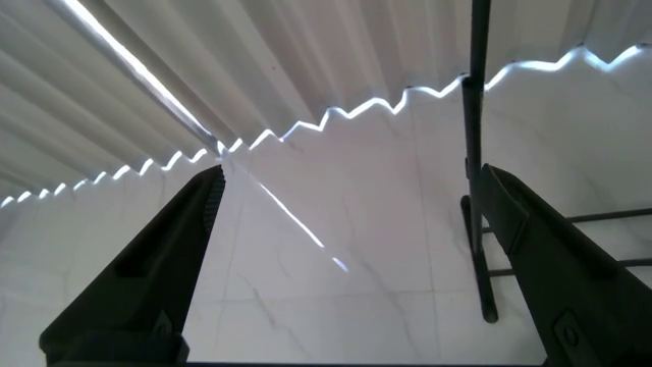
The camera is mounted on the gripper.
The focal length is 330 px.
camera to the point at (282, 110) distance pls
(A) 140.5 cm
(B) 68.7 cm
A
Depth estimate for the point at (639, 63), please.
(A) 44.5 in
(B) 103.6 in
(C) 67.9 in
A
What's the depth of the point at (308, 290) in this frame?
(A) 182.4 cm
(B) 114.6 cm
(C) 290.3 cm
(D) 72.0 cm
B
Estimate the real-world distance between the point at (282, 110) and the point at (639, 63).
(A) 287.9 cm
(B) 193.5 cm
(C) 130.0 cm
C
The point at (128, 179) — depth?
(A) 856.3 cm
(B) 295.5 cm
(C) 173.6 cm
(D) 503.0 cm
C
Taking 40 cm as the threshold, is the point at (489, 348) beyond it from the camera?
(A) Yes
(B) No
A
